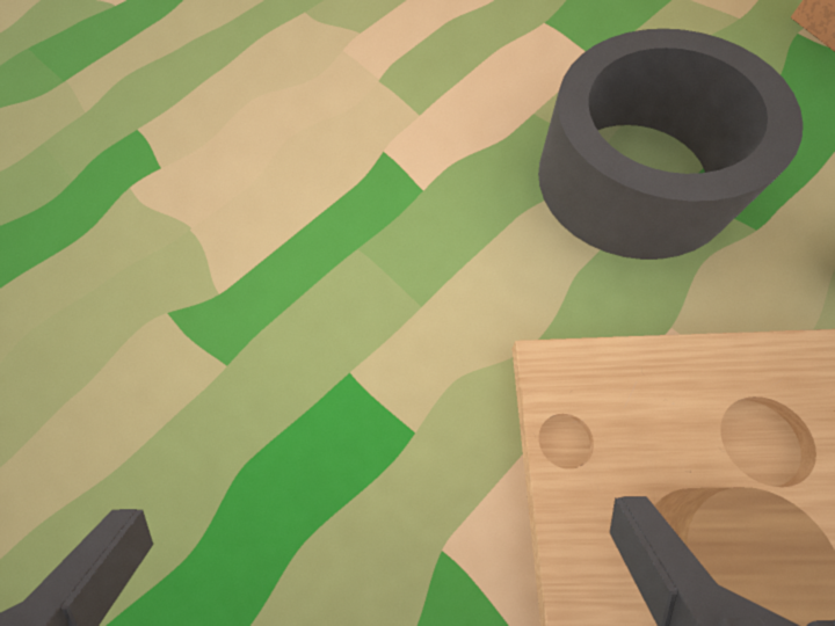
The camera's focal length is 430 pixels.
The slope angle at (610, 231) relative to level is 90 degrees.
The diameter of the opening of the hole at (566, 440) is 0.9 in.
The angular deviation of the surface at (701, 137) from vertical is 0 degrees.
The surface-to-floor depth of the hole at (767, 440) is 0.3 in.
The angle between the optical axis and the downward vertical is 23 degrees.
